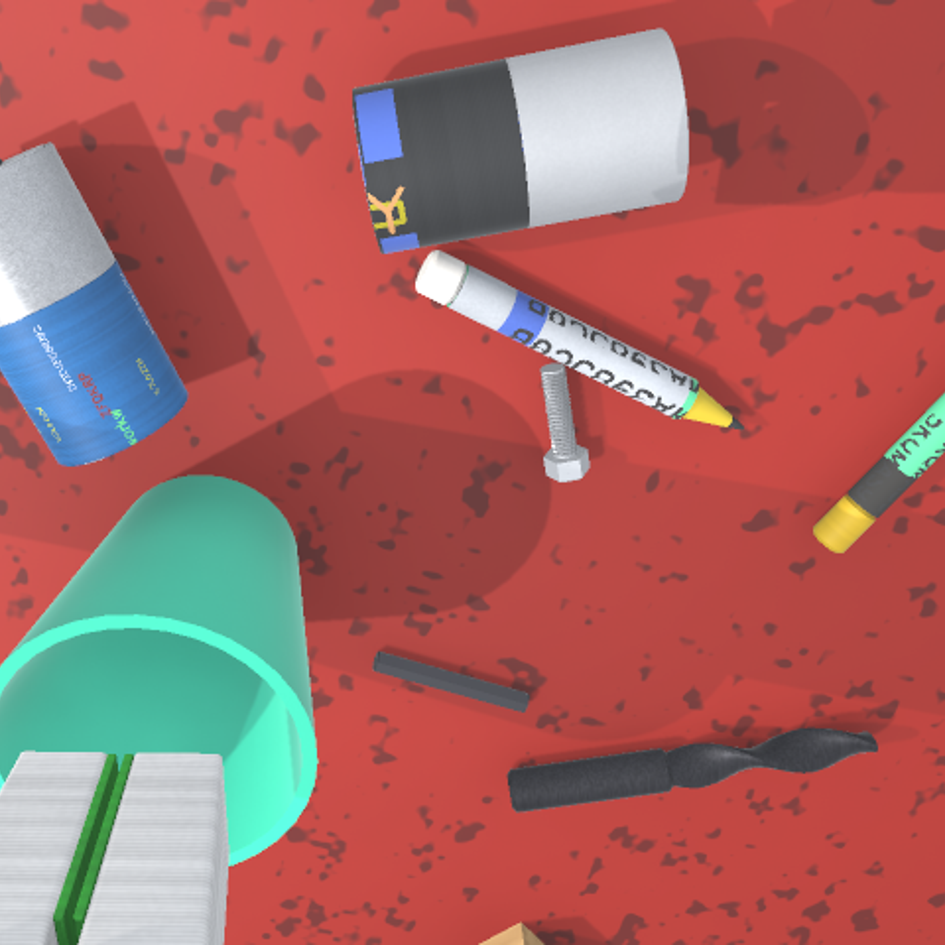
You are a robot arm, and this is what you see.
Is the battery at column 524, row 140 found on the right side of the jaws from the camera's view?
Yes
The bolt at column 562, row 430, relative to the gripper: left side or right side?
right
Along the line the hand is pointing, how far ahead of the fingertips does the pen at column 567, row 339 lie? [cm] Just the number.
13.7
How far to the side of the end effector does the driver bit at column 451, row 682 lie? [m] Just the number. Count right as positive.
+0.046
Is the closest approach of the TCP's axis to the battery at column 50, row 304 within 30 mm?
No
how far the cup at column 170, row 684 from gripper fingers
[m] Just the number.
0.149
